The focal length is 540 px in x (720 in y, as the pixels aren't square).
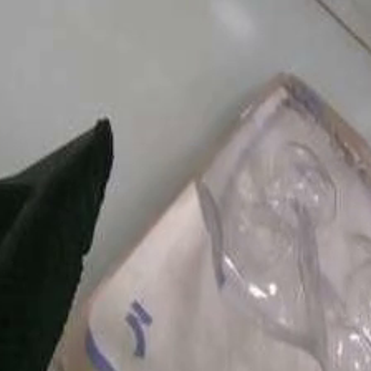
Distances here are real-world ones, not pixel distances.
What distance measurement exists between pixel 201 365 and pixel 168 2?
15.6cm

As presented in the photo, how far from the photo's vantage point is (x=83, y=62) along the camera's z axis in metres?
0.210

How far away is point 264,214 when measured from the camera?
0.173 m

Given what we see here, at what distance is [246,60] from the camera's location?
10.67 inches

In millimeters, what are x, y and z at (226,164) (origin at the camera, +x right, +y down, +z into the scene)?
(13, -6, 180)

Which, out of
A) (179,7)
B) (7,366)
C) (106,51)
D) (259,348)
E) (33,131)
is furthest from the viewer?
(179,7)

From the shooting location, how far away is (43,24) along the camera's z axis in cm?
20.9

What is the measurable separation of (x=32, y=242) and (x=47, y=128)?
0.323ft

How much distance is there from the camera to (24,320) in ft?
0.291

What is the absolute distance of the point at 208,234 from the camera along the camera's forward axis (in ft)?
0.534

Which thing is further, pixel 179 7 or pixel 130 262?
pixel 179 7

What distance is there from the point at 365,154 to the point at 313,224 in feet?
0.319

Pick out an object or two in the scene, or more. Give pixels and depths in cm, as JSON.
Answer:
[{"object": "wrapper", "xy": [292, 343], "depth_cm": 15.4}]

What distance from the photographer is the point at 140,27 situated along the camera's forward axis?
9.43 inches

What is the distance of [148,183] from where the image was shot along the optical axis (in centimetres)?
19.4

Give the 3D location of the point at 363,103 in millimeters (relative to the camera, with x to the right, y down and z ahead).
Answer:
(109, -38, 318)

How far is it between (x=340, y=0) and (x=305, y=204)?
0.236 m
